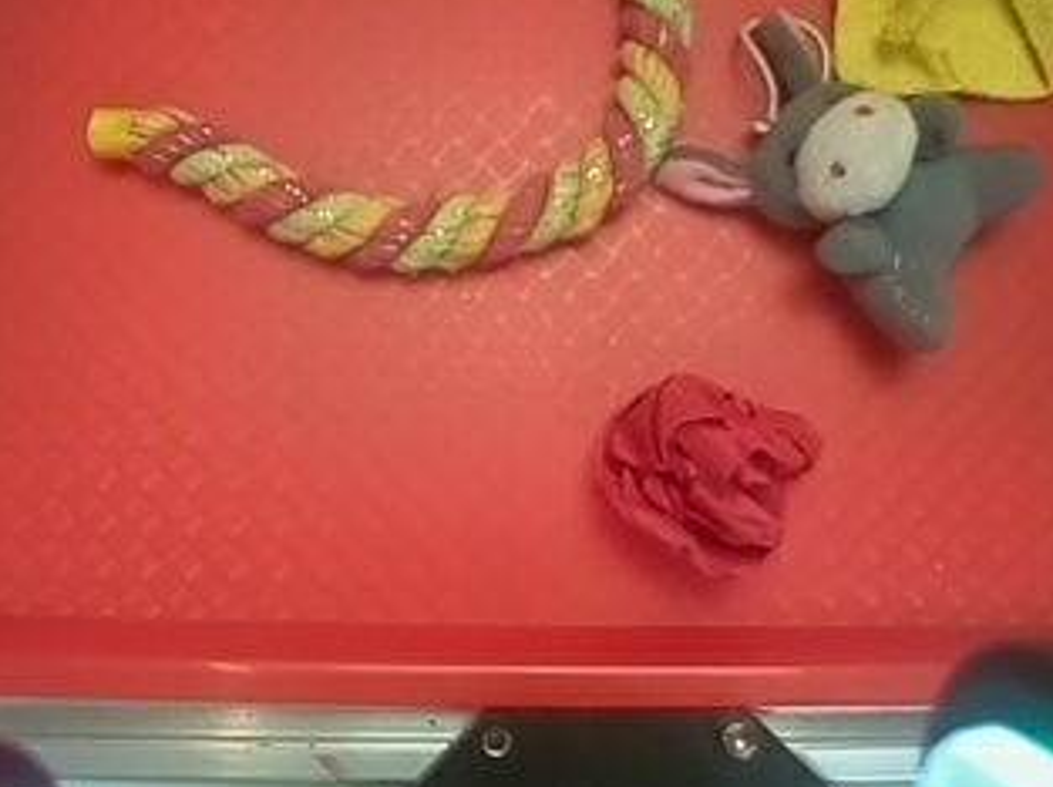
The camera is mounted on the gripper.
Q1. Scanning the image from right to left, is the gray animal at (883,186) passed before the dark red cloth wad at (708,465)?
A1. yes

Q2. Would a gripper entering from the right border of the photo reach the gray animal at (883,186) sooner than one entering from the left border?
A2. yes

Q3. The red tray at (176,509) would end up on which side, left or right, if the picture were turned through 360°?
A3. left

